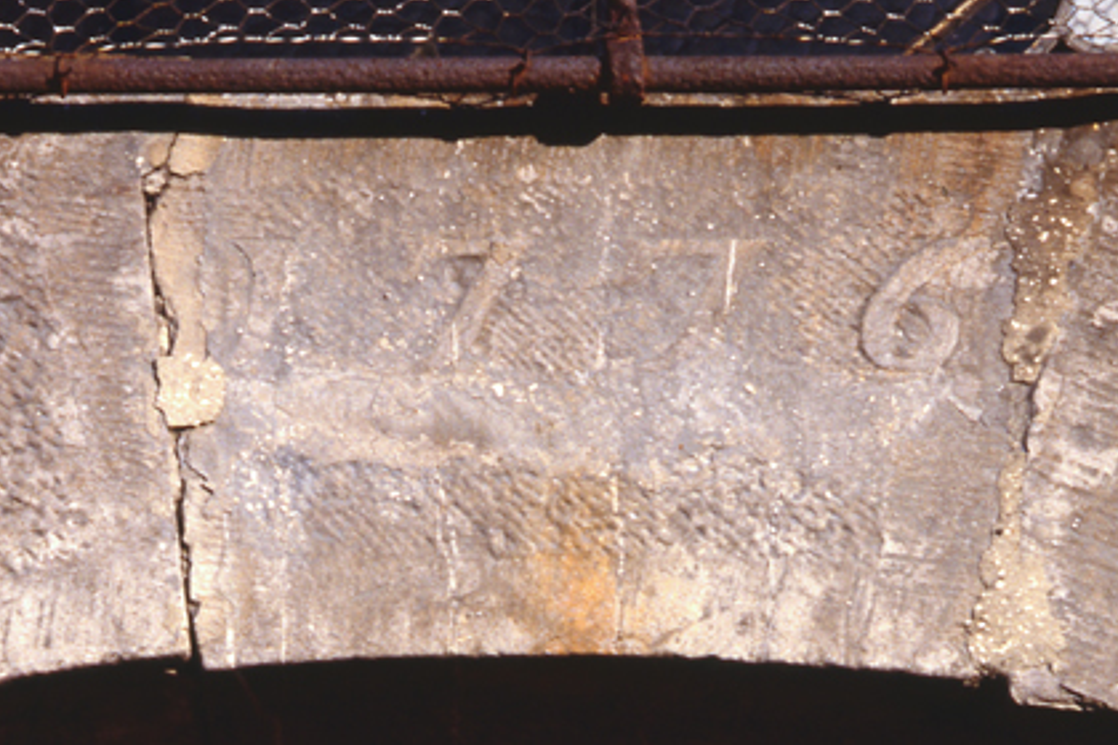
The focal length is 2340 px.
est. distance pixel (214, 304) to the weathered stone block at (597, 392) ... 0.23 metres.
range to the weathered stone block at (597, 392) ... 1.34 metres.
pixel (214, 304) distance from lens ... 1.34 metres.
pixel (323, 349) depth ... 1.34 metres.
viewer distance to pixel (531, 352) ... 1.35 metres.
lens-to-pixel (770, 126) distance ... 1.36 metres.
